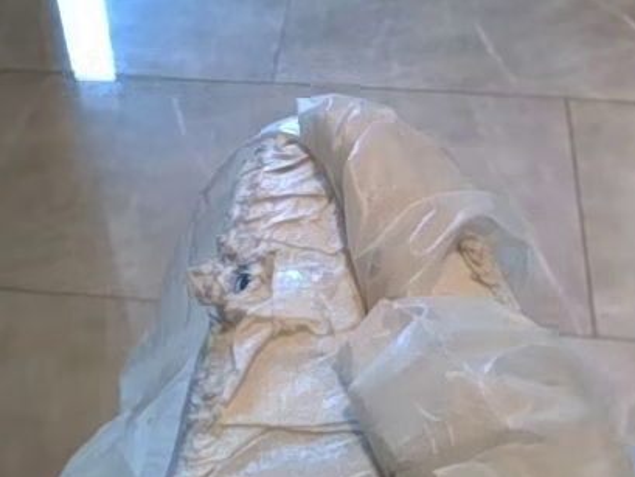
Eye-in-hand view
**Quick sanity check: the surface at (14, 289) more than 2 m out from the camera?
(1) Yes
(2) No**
(2)

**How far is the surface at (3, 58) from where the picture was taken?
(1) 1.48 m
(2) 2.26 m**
(1)

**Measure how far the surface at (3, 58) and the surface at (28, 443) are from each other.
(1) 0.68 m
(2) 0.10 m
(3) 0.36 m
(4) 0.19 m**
(1)

